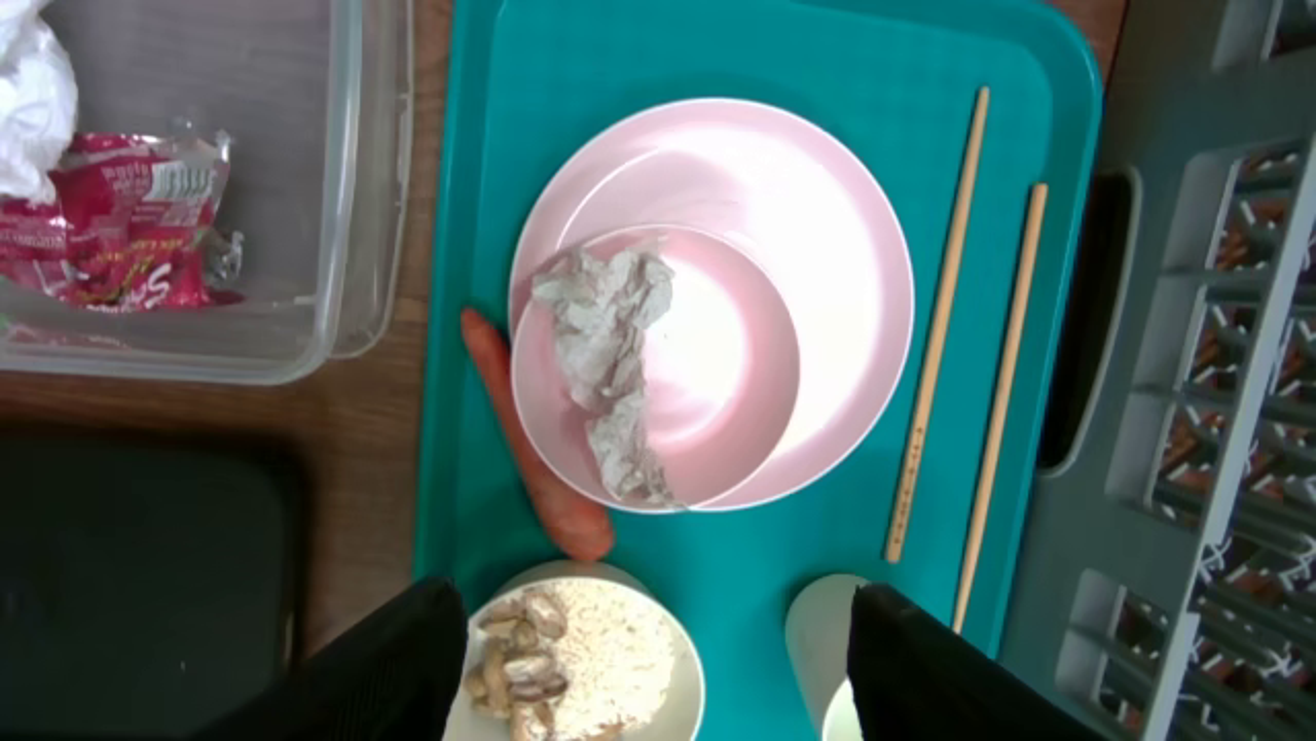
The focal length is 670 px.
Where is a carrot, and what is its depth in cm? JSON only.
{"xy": [572, 517], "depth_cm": 29.9}
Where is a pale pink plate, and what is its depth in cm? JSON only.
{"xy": [714, 165], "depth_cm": 30.5}
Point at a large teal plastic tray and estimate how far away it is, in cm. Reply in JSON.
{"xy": [874, 64], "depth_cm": 31.5}
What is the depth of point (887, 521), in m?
0.349
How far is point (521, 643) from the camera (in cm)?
31.3
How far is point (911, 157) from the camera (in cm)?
32.3
